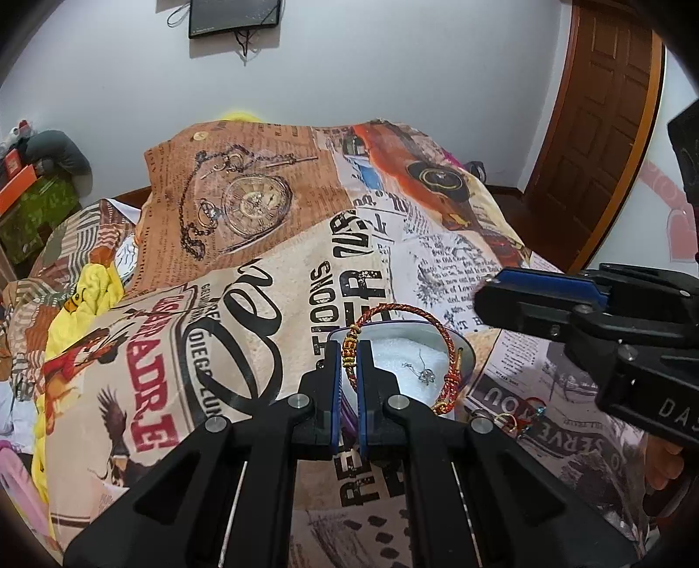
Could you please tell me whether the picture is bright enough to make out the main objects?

Yes, it is bright enough

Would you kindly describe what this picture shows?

A black gripper holds a red and gold bracelet above an open container on a bed covered with a newspaper-print blanket, with a wooden door in the background.

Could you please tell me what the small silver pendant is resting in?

An open container with a white interior

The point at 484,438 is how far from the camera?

approximately 2.3 inches

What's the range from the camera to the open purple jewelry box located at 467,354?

approximately 6.4 inches

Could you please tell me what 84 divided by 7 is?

12

